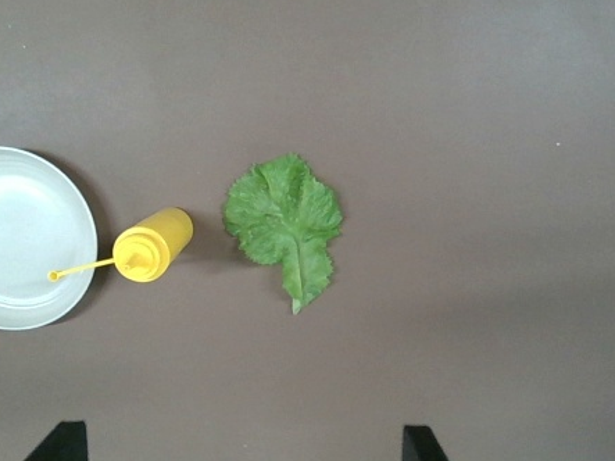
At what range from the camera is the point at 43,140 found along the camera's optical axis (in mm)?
561

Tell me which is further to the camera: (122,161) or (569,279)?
(569,279)

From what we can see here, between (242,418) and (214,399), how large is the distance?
0.132 feet

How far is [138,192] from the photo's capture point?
1.883 ft

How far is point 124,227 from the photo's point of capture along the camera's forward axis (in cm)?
58.0

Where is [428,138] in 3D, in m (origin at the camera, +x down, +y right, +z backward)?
(-0.097, 0.127, -0.574)

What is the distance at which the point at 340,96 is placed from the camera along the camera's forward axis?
0.564 metres

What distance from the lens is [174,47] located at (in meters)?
0.550

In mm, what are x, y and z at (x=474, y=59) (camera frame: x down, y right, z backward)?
(-176, 171, -562)

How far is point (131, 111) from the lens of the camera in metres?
0.559

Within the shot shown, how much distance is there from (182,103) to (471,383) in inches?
17.68

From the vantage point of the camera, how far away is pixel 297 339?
607 millimetres

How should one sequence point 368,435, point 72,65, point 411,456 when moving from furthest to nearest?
point 368,435 → point 72,65 → point 411,456

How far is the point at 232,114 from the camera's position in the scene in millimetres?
564

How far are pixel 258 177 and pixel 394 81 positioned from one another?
6.79 inches

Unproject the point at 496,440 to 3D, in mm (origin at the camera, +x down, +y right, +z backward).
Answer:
(248, 222, -635)

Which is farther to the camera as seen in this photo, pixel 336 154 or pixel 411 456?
pixel 336 154

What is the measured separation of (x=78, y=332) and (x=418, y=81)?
464 millimetres

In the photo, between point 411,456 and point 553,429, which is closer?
point 411,456

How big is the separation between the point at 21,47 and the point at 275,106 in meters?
0.270

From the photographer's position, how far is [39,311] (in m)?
0.575

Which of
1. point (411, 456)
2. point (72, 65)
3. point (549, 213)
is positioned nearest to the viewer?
point (411, 456)

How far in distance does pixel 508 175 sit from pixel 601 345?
0.227m
